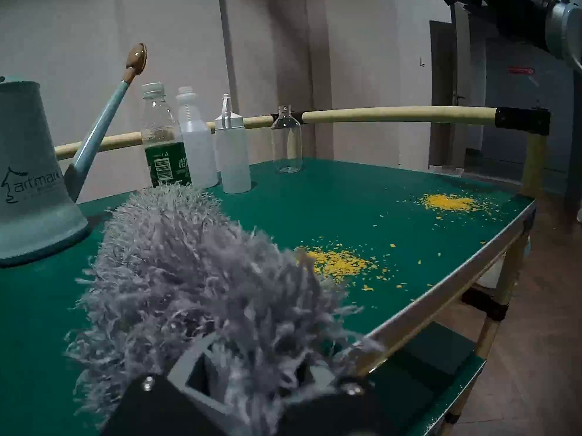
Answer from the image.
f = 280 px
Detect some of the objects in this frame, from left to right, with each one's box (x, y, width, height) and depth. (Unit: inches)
1. clear glass bottle: [141, 83, 50, 104], 15.9 in
2. white squeeze bottle: [176, 86, 42, 102], 19.9 in
3. white squeeze bottle: [215, 94, 36, 100], 18.5 in
4. clear glass bottle: [271, 105, 32, 68], 22.6 in
5. yellow crumb pile: [307, 248, 64, 35], 9.3 in
6. yellow crumb pile: [420, 194, 56, 17], 14.0 in
7. clear plastic container: [429, 165, 35, 12], 71.3 in

